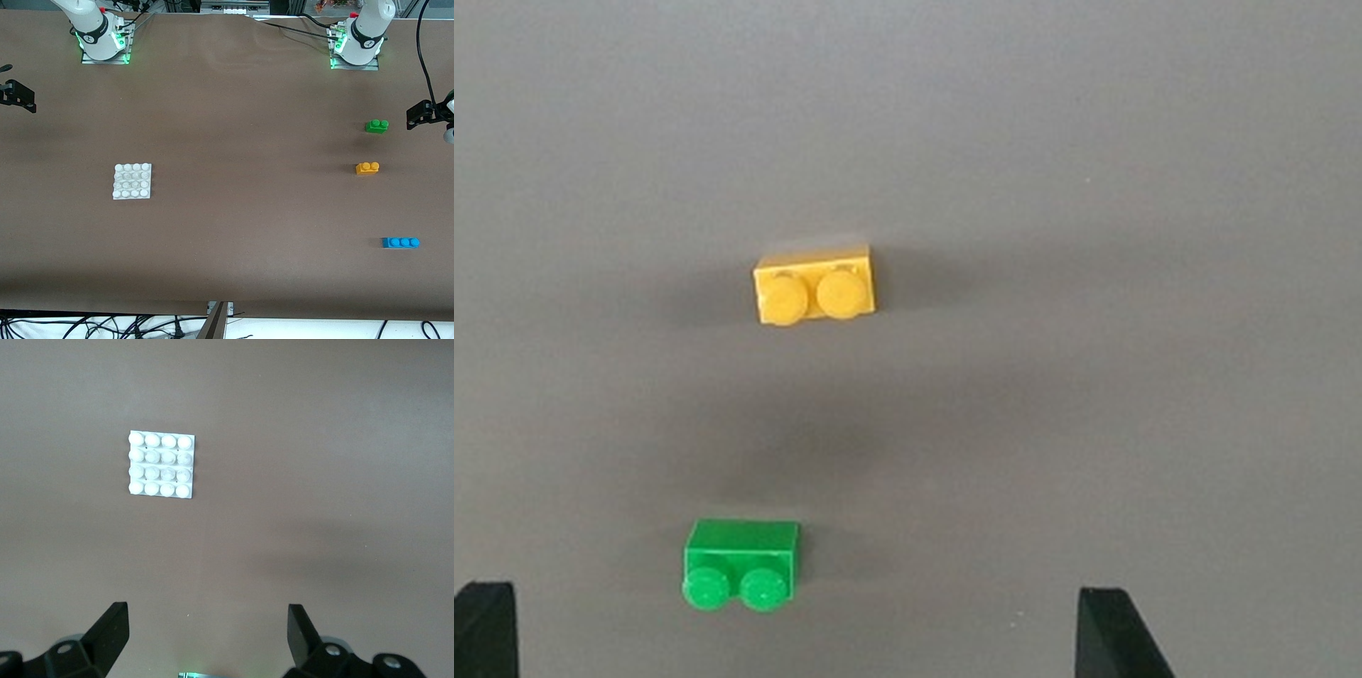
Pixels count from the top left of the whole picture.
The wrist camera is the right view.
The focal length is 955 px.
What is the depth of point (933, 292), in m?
0.551
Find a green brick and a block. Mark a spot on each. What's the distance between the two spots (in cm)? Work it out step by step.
Green brick: pixel (737, 566), depth ≈ 54.5 cm
Block: pixel (811, 289), depth ≈ 51.9 cm
Offset across the image ≈ 16.6 cm
Depth offset = 54.5 - 51.9 = 2.6 cm
Straight-line distance = √(offset across the image² + depth offset²) = √(16.6² + 2.6²) = 16.8 cm
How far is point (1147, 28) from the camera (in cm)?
52.2
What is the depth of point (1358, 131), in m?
0.532
